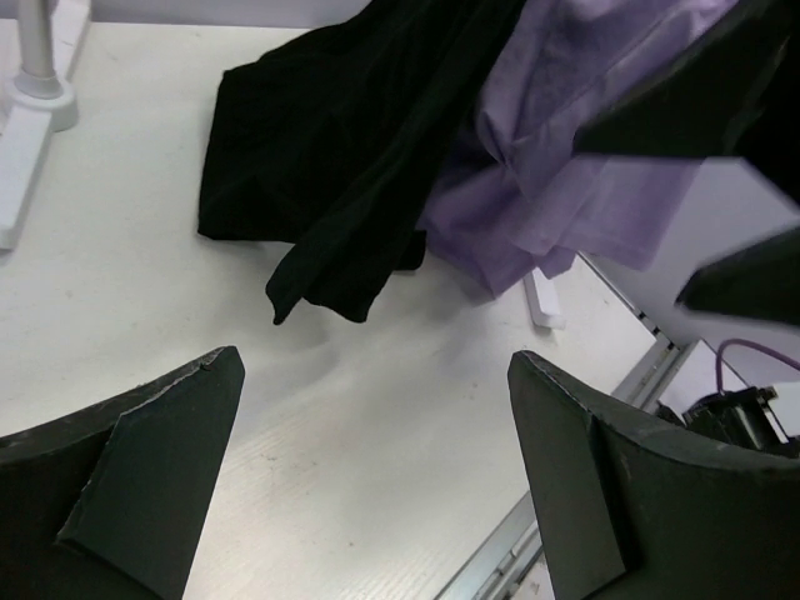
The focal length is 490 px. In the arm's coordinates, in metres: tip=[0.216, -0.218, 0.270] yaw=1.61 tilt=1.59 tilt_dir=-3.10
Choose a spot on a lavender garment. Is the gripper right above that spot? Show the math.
Lavender garment: at (563, 161)
Spot straight below the gripper: (221, 553)
Error right in the picture ≈ 0.155 m
Error up in the picture ≈ 0.234 m
Picture right, in the arm's axes = (cos(yaw), sin(yaw)) = (cos(1.61), sin(1.61)) = (-0.039, 0.999)
Picture up, in the arm's axes = (-sin(yaw), cos(yaw)) = (-0.999, -0.039)
Move = error right · picture right + error up · picture up = 0.155 · (-0.039, 0.999) + 0.234 · (-0.999, -0.039) = (-0.240, 0.146) m
Target = tip + move = (0.216, -0.218) + (-0.240, 0.146) = (-0.024, -0.072) m
Distance to move = √((-0.240)² + 0.146²) = 0.281 m
Lined up (within 0.02 m)? 0.281 ≥ 0.02, so no
